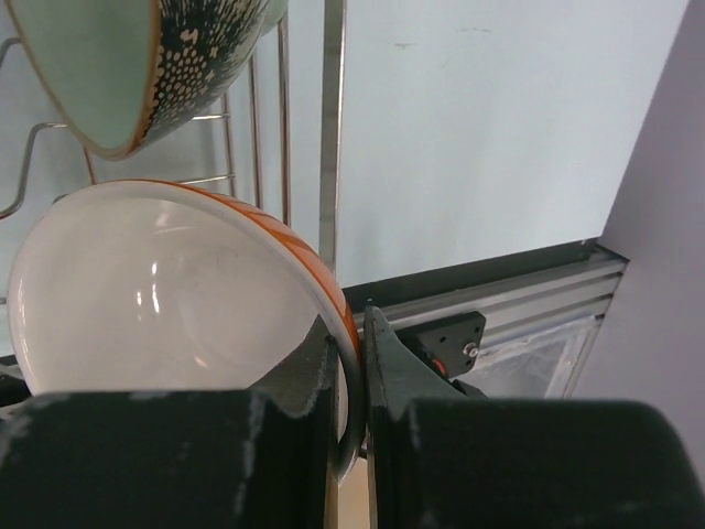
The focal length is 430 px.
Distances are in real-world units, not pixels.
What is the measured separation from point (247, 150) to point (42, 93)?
9.6 centimetres

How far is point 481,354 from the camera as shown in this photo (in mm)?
440

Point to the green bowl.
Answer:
[110, 65]

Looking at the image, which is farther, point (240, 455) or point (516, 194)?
point (516, 194)

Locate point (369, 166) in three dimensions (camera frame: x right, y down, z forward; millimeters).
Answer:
(8, -67, 286)

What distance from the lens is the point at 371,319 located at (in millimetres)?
136

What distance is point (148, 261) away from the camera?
0.507 feet

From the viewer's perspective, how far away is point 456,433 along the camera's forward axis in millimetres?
34

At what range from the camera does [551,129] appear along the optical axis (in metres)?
0.346

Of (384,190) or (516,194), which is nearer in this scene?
(384,190)

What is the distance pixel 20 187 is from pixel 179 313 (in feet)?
0.372

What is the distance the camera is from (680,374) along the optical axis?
46.8 centimetres

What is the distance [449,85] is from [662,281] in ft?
1.156

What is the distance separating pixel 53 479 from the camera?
3.1cm

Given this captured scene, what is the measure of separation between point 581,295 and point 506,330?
0.369 feet

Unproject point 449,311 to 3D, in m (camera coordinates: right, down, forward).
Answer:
(0.083, 0.039, 0.388)

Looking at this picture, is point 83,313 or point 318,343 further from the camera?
point 83,313

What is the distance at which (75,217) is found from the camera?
0.413 ft
